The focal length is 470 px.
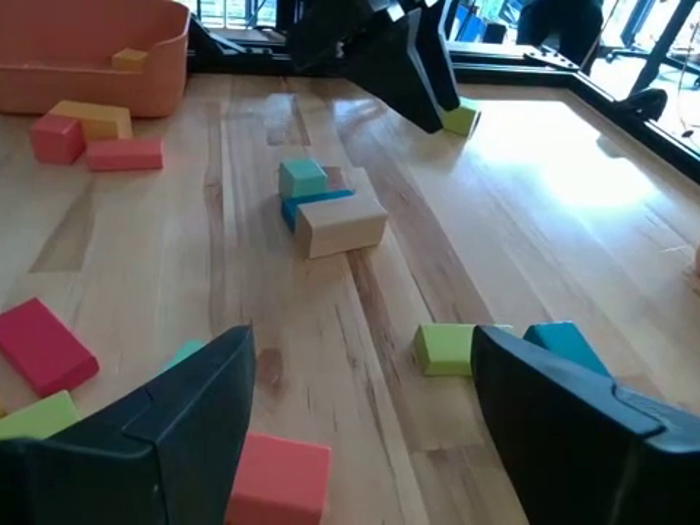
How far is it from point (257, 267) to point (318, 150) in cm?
18.0

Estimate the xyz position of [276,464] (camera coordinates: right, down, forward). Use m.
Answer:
(-0.031, 0.086, 0.200)

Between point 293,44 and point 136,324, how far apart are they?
0.602 ft

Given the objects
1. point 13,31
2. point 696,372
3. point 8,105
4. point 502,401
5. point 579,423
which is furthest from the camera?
point 13,31

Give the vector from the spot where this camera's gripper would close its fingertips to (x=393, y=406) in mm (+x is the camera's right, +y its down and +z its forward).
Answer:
(18, 60, 153)

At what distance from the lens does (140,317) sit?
281 mm

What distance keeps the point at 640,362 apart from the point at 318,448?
0.750 feet

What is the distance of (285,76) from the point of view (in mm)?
596

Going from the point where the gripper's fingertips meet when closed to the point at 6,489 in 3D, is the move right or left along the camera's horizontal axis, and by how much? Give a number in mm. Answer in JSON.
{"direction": "left", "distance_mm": 31}

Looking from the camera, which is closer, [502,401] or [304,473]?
[502,401]

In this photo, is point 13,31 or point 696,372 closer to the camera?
point 696,372

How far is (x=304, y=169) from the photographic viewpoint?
0.377 metres

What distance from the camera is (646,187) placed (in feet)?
1.656

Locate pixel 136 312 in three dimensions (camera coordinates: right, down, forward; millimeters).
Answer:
(-130, 31, 283)

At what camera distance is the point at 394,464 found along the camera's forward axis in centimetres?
23.8

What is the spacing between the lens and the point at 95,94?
42.7 centimetres

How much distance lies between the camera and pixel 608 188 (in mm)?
490

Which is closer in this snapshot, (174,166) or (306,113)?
(174,166)

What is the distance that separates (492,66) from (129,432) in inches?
28.43

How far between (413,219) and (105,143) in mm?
266

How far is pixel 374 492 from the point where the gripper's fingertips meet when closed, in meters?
0.147

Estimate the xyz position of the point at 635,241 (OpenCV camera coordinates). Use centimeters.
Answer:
(24.6, -1.8, 42.4)

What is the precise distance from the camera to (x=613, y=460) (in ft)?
0.207

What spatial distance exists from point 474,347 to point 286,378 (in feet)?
0.583

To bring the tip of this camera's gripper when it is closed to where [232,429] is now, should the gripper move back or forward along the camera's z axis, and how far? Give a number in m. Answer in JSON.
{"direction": "back", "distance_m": 0.022}

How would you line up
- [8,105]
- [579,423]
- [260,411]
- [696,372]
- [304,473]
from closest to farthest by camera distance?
1. [579,423]
2. [304,473]
3. [260,411]
4. [696,372]
5. [8,105]

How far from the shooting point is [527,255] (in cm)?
38.5
